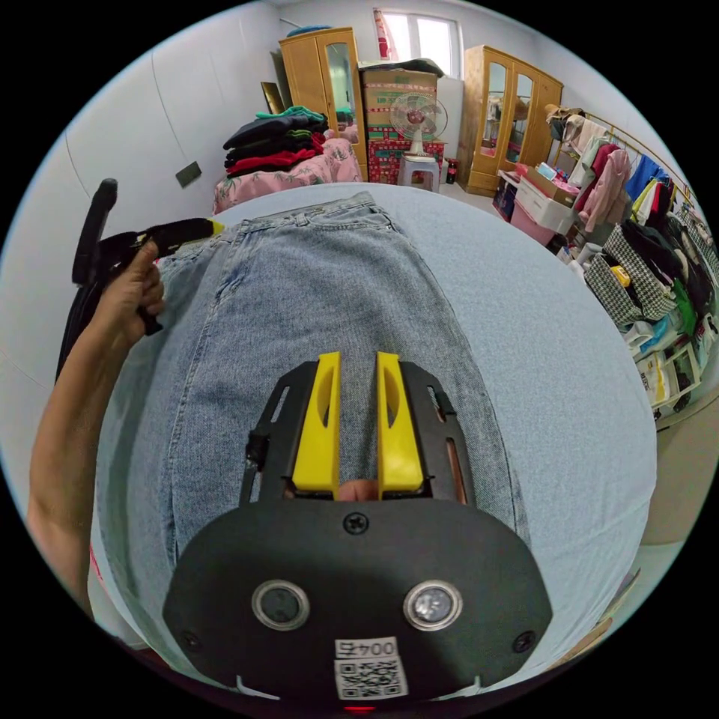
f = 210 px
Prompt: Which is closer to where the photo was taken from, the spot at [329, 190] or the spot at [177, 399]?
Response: the spot at [177, 399]

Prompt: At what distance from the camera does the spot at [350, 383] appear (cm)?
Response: 17.2 centimeters

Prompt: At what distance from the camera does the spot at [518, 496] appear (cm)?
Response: 12.5 centimeters

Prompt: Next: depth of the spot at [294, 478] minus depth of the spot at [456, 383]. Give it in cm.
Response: -9.6 centimeters

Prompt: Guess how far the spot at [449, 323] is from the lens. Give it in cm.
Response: 17.9 centimeters

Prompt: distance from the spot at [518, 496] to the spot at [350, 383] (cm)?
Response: 17.9 centimeters

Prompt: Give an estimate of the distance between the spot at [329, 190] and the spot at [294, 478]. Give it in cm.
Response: 48.8 centimeters

